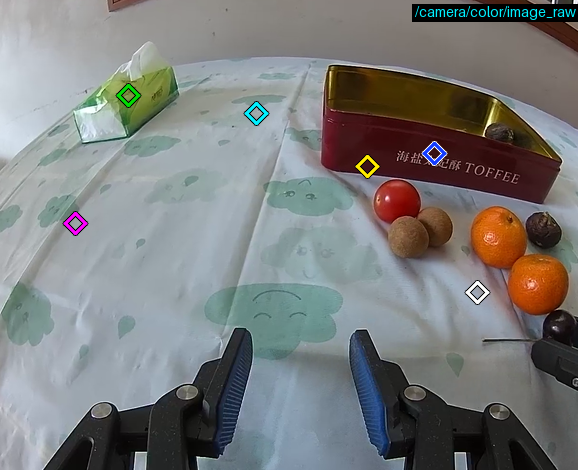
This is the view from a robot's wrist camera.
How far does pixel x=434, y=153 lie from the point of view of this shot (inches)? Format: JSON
{"estimate_in": 8.2}
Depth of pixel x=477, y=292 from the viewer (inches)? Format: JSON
{"estimate_in": 5.9}
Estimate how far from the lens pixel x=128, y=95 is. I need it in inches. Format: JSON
{"estimate_in": 11.6}
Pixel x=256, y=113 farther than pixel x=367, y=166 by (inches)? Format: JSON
{"estimate_in": 3.9}
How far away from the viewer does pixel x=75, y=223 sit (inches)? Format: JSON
{"estimate_in": 8.0}
